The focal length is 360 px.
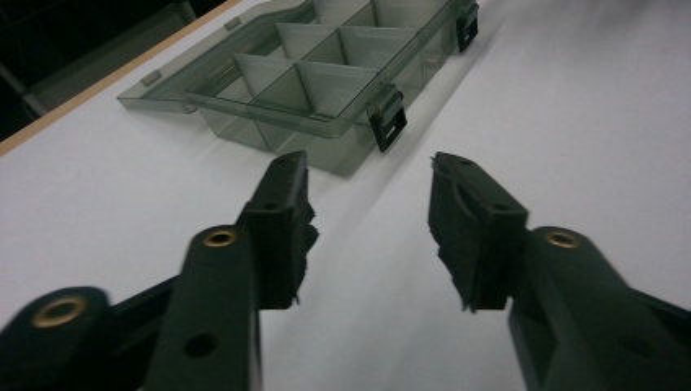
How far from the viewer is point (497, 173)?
183mm

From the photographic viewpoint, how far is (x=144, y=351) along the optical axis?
0.221ft

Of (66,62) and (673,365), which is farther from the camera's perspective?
(66,62)

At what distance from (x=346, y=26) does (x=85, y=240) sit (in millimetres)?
221

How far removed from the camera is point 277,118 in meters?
0.192

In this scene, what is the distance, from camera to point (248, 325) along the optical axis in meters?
0.057

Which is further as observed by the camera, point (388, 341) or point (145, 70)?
point (145, 70)

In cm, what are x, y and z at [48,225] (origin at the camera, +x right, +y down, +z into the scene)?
(-20.3, 2.0, 24.0)

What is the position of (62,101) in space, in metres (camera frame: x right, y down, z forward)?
(-1.131, -0.377, 1.403)

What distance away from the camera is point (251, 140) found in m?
0.238

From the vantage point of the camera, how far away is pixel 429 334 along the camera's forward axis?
0.136 metres

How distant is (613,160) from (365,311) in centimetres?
14.1

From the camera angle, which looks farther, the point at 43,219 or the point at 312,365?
the point at 43,219

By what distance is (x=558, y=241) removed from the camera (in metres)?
0.074

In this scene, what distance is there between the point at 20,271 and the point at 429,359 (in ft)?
0.804

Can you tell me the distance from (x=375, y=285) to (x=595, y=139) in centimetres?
13.9

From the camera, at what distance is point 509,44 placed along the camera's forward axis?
26.2 centimetres

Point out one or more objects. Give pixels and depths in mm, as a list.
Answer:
- box (325, 82): 225 mm
